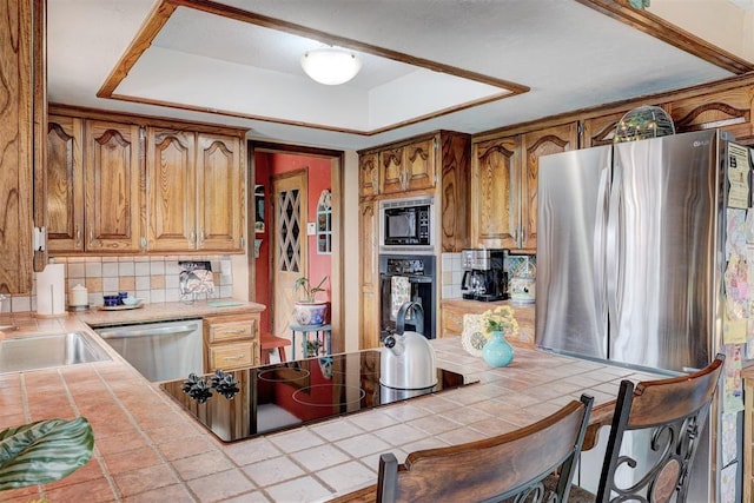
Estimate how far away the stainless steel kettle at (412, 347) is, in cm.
161.1
